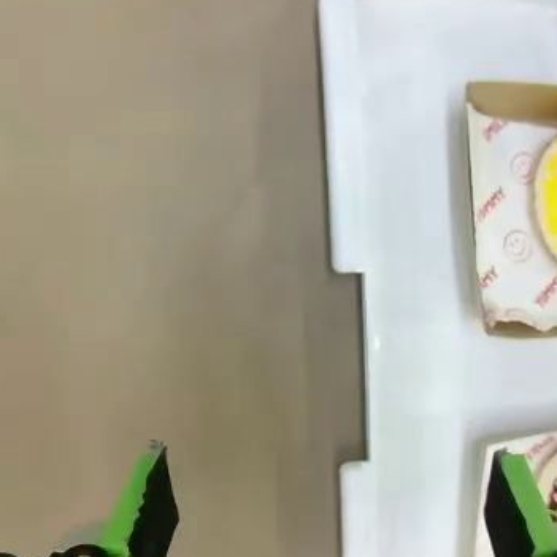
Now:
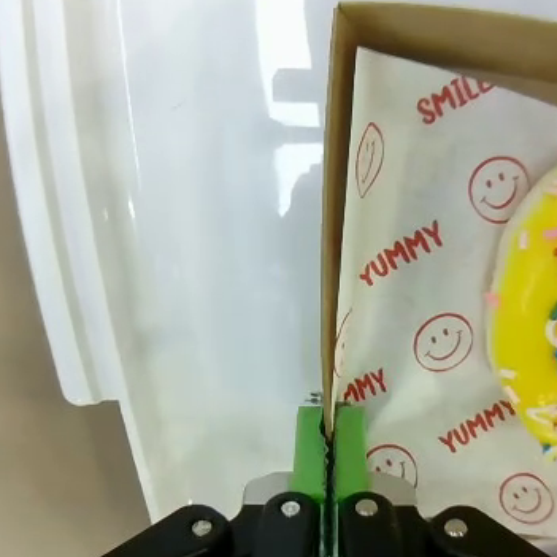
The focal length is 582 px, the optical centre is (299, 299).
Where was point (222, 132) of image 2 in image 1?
[436, 135]
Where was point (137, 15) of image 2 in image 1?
[400, 73]
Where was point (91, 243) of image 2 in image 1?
[373, 177]
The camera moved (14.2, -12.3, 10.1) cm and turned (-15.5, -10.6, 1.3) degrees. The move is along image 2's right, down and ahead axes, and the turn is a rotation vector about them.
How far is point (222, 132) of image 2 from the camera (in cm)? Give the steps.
In image 1: (436, 135)
Lens distortion: too large to triangulate
Estimated depth ≈ 14.6 cm
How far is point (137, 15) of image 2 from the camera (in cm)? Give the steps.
In image 1: (400, 73)
Lens distortion: too large to triangulate
Estimated depth ≈ 13.5 cm
